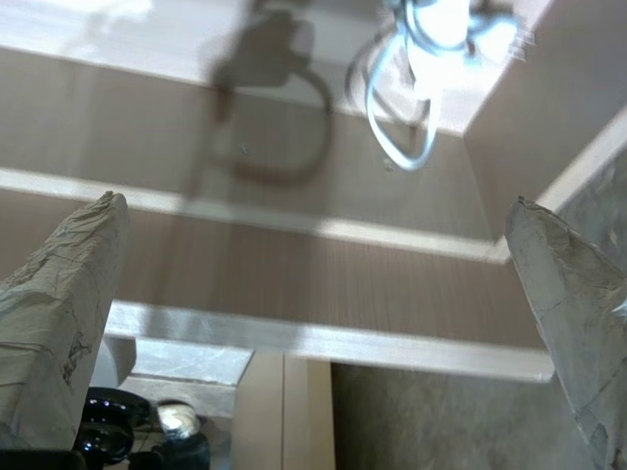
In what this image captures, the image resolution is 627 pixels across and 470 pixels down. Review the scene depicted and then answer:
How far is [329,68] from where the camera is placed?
1.213 ft

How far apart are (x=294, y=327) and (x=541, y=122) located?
20.6cm

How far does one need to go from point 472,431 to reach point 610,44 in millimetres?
367

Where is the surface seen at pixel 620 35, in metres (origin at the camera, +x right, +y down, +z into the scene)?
(0.165, -0.108, 0.276)

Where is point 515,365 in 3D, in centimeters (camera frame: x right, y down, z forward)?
(13.4, 8.7, 33.3)

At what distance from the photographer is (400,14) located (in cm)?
33.1

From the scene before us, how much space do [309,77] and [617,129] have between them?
0.205 meters

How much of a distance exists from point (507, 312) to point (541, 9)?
0.671 ft

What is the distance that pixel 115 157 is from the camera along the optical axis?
321mm

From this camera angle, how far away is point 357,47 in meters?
0.357

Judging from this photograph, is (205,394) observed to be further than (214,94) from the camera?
Yes

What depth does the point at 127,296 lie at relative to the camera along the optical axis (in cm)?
27.7

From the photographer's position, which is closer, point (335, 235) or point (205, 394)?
point (335, 235)

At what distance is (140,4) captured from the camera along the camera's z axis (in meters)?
0.321

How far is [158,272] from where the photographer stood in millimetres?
290

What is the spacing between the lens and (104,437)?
1.205 metres

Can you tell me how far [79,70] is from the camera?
1.139 feet

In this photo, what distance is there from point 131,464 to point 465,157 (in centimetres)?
129.4

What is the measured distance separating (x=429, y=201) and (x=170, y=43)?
22.2 cm

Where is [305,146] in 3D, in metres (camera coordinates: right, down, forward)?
(-0.007, -0.068, 0.372)
